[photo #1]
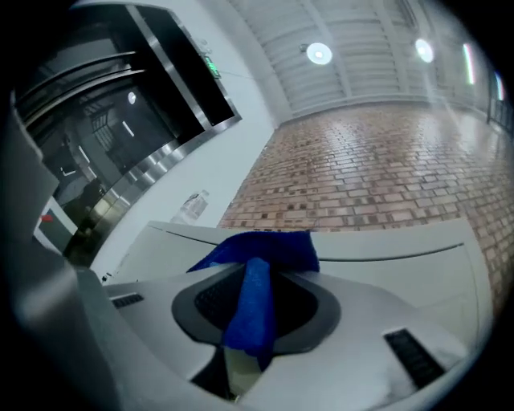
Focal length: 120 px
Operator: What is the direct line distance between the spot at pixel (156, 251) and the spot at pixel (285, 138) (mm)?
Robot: 2018 mm
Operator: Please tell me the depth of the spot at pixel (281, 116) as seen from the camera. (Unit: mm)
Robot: 2736 mm
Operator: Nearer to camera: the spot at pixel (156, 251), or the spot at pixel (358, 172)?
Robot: the spot at pixel (156, 251)
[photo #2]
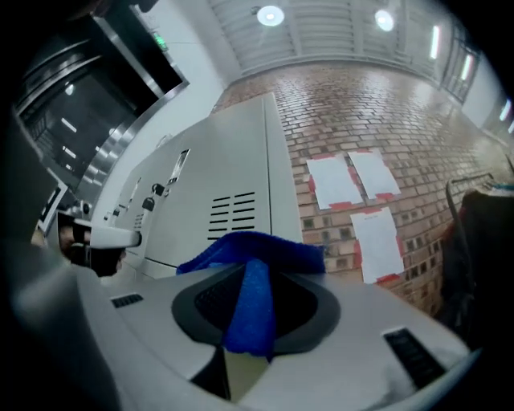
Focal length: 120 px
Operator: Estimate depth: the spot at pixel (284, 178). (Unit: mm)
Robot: 146 mm
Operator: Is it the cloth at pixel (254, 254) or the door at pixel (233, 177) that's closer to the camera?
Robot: the cloth
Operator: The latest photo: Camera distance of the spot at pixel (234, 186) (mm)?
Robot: 168 mm
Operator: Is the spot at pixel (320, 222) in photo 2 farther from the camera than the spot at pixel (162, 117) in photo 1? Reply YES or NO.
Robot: NO
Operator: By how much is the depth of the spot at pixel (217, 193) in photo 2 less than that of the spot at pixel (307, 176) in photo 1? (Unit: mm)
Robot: 710 mm
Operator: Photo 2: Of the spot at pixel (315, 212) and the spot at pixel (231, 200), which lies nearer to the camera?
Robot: the spot at pixel (231, 200)
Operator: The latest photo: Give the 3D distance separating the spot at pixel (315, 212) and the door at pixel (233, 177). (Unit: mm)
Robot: 445 mm
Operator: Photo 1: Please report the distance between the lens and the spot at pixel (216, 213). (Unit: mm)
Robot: 912 mm
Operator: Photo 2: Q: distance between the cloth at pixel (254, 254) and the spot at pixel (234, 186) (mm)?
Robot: 97 mm
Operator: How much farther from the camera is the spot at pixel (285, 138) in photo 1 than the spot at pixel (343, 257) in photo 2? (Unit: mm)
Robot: 1351 mm
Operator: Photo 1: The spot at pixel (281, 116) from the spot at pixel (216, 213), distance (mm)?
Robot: 3125 mm
